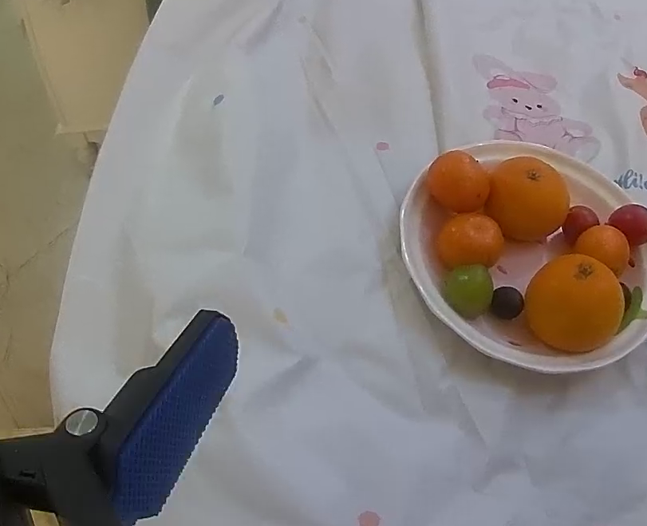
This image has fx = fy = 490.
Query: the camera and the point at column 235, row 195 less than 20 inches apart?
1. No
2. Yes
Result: 2
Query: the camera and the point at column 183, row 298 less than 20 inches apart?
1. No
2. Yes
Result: 2
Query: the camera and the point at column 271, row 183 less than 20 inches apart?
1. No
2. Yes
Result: 2
